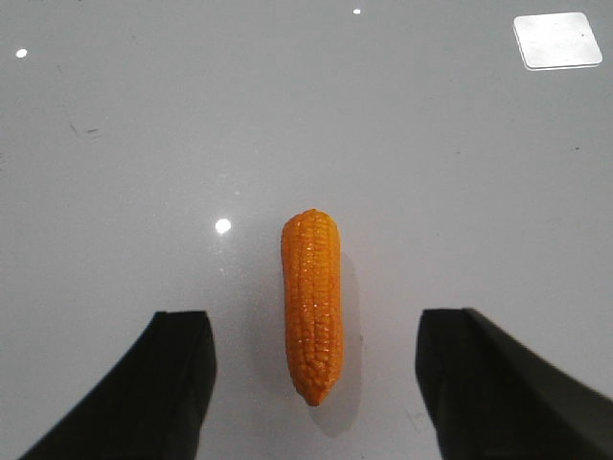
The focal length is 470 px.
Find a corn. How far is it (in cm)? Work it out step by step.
Position in the image: (309, 240)
Edge pixels: (309, 211), (317, 404)
Size in pixels = √((317 - 309)² + (404 - 211)²) = 193 px
True size ≈ 13.4 cm
Depth = focal length × true size / size in pixels = 470 × 13.4 / 193 = 32.6 cm
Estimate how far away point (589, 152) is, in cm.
40.4
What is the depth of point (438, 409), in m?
0.10
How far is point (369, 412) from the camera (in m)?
0.32
